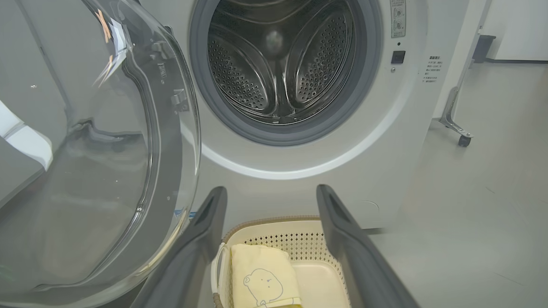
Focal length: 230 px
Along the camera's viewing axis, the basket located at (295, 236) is 52 centimetres out.
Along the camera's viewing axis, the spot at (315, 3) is 62 centimetres out.
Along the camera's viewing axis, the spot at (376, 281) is 6 centimetres out.
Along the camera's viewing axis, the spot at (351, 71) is 44 centimetres out.
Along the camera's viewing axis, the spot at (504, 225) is 65 centimetres out.
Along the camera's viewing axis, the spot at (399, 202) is 57 centimetres out.
